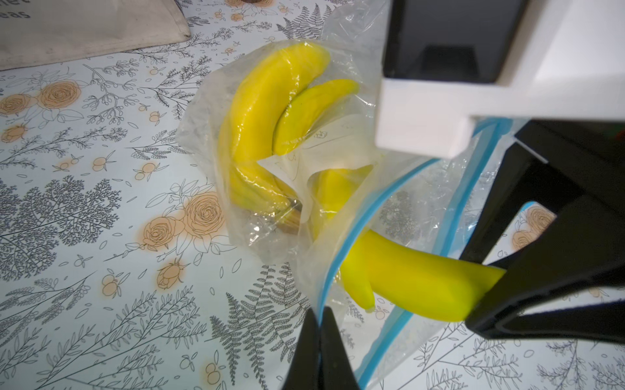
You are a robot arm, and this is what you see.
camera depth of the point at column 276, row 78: 0.19 metres
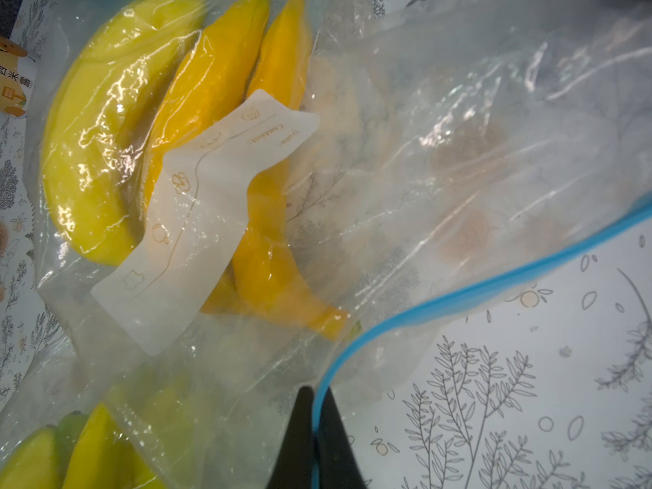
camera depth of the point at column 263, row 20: 0.15 metres
